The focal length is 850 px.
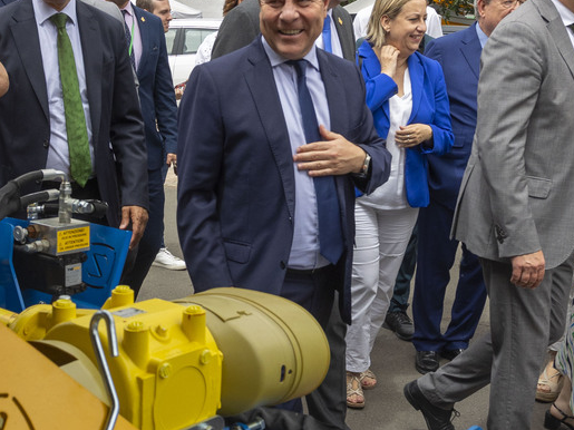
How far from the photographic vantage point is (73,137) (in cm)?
374

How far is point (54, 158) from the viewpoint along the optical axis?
3728mm

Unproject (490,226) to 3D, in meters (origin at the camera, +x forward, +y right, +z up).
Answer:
(3.40, 0.76, -0.05)

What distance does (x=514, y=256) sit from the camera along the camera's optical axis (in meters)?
3.30

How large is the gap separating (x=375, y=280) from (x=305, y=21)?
2.03 metres

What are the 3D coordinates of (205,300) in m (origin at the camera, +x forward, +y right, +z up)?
(2.13, -0.21, -0.22)

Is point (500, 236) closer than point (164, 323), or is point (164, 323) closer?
point (164, 323)

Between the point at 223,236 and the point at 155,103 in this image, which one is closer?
the point at 223,236

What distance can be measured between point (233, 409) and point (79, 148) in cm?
208

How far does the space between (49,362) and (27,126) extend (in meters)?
2.54

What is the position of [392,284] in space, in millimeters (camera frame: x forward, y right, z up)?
(4840, 568, -390)

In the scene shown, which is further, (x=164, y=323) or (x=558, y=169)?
(x=558, y=169)

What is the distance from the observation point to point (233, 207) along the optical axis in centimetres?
305

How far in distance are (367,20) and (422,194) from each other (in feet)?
4.64

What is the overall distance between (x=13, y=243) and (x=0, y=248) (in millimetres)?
86

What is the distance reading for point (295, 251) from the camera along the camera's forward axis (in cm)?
308

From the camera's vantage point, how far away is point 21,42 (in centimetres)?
365

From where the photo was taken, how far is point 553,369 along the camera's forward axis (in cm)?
496

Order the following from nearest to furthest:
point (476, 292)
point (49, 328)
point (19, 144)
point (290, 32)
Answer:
point (49, 328)
point (290, 32)
point (19, 144)
point (476, 292)

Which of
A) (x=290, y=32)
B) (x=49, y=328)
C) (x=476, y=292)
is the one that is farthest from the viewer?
(x=476, y=292)

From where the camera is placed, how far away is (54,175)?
2227mm

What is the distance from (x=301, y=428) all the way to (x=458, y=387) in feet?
5.65

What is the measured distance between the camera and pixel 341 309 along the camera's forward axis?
3.31 meters
